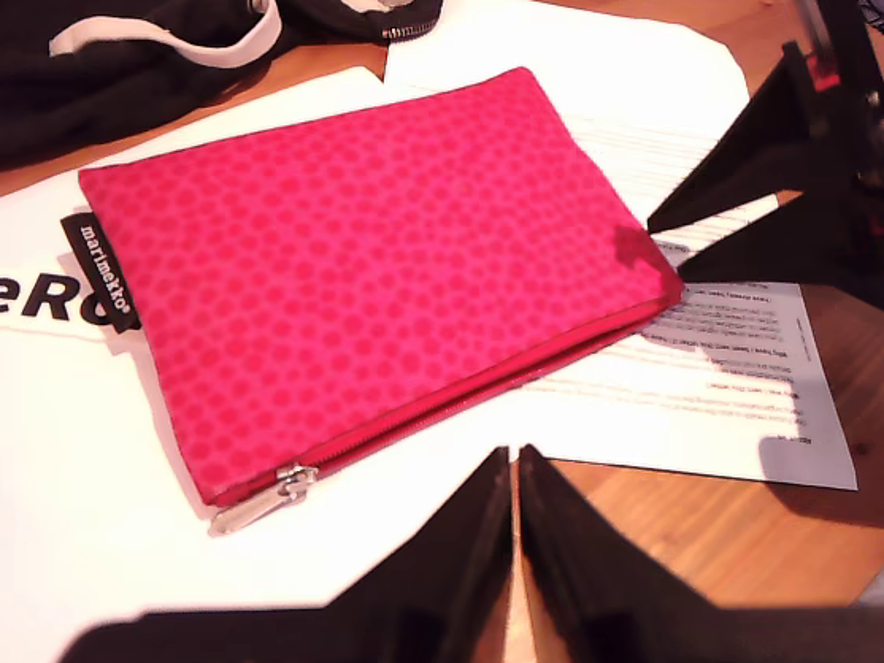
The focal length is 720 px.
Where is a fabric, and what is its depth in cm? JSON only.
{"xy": [346, 278], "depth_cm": 25.5}
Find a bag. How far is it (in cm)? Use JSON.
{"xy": [205, 8], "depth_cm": 33.0}
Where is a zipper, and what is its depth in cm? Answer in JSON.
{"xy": [294, 478], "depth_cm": 23.0}
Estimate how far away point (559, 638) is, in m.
0.09
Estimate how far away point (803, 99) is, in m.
0.24
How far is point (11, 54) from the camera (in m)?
0.28
